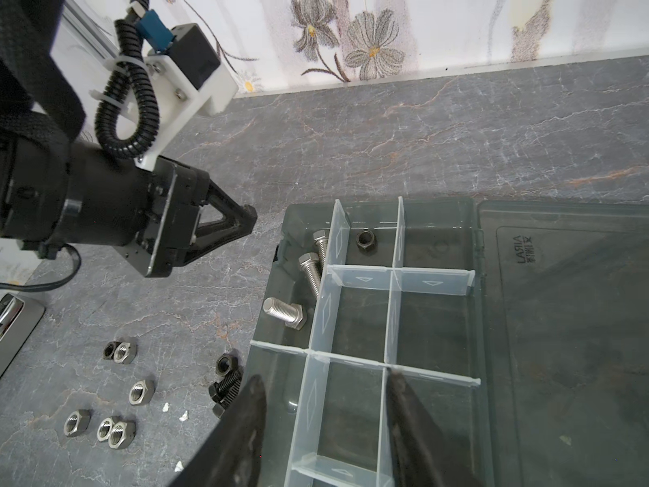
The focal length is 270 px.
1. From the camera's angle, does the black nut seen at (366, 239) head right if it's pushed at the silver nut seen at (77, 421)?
no
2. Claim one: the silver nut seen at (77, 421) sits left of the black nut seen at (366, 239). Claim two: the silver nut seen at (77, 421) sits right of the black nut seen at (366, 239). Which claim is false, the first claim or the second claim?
the second claim
